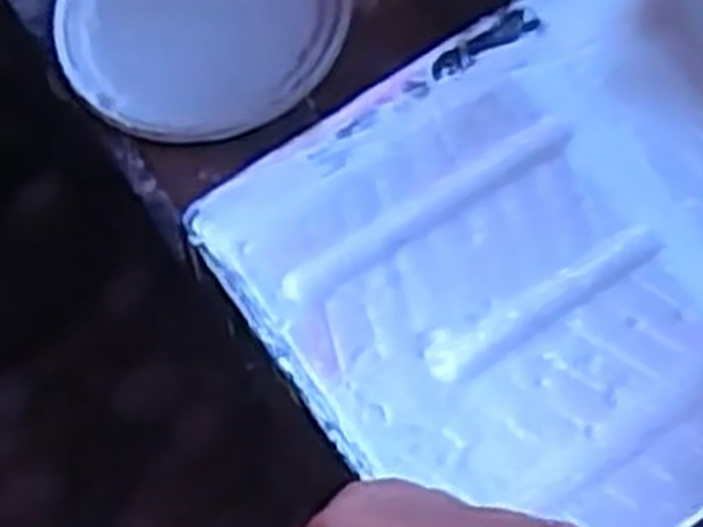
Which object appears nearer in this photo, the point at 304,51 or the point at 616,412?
the point at 616,412

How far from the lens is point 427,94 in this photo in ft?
2.187

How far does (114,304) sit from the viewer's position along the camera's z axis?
1567mm

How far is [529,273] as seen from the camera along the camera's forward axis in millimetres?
633

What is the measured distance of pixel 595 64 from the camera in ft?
2.297

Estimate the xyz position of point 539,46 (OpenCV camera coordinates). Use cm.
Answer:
(11.0, -12.7, 68.3)

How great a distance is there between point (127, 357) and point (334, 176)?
94.4cm

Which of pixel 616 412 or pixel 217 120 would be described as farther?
pixel 217 120

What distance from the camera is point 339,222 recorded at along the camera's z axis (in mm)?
659

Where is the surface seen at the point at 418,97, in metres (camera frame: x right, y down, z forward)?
(0.039, -0.093, 0.666)

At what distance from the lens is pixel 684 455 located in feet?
1.873

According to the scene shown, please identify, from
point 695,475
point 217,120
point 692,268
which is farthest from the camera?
point 217,120

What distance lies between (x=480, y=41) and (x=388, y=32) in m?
0.104

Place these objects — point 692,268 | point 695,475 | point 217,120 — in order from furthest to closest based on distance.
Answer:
1. point 217,120
2. point 692,268
3. point 695,475

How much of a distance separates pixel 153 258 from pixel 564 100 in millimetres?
956

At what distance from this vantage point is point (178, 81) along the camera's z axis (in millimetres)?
759

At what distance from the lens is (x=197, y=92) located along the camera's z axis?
751 mm

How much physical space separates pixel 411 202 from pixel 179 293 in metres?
0.935

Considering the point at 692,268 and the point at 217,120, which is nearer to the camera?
the point at 692,268

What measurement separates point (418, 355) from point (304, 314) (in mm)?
68

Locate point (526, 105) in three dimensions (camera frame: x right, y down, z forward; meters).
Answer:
(0.103, -0.093, 0.688)

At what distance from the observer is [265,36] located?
754mm

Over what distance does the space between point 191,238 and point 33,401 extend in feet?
3.270
